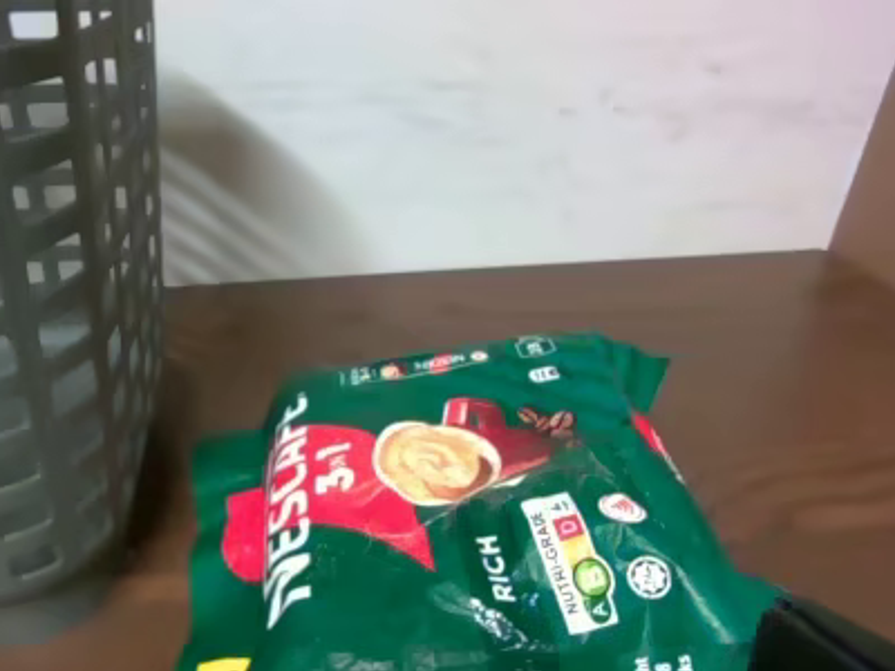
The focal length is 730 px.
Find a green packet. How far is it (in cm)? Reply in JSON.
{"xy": [479, 607], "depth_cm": 21.8}
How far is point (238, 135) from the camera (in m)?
0.56
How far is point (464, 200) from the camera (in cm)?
60.5
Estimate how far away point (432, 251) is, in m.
0.62
